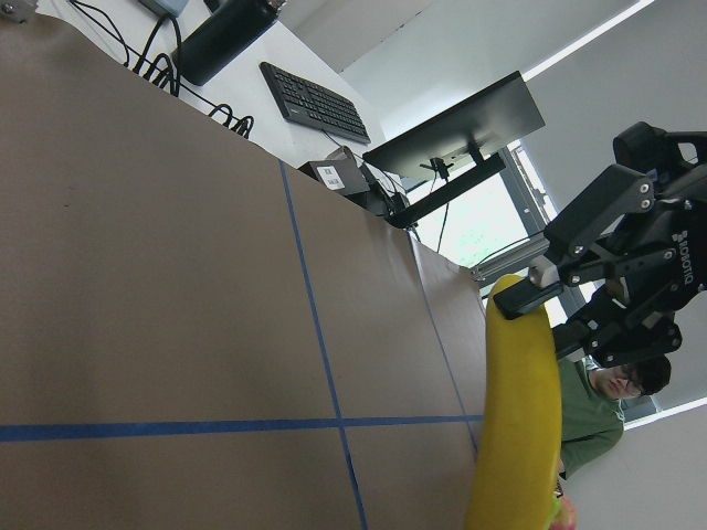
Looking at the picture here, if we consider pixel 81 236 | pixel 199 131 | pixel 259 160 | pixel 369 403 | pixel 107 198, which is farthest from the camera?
pixel 259 160

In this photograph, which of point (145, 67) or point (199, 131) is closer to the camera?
point (199, 131)

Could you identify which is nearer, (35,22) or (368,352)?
(35,22)

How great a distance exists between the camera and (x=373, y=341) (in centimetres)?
81.3

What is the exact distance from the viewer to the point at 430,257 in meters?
1.226

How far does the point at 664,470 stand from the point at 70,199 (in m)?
2.268

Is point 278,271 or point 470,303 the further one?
point 470,303

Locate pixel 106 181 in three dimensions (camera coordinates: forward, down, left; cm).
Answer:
(49.1, -8.2, 23.7)

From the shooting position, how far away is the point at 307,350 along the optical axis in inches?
25.46

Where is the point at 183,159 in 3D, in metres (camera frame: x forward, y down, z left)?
(0.609, -0.128, 0.201)

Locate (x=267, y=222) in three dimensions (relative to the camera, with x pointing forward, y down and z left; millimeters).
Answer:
(705, -61, 118)

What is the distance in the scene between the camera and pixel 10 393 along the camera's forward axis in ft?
1.101

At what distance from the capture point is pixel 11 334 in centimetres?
35.3

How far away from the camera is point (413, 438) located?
2.561 ft

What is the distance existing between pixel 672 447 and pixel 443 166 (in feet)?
5.355

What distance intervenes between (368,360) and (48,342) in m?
0.474

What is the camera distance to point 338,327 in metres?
0.740

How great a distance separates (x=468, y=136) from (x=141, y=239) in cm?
74.9

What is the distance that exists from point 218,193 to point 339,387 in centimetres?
29.3

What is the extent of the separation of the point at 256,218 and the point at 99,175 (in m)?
0.228

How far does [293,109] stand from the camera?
1142 millimetres

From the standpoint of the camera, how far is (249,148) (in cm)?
75.4

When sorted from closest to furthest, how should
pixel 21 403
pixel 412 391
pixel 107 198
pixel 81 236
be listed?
pixel 21 403, pixel 81 236, pixel 107 198, pixel 412 391
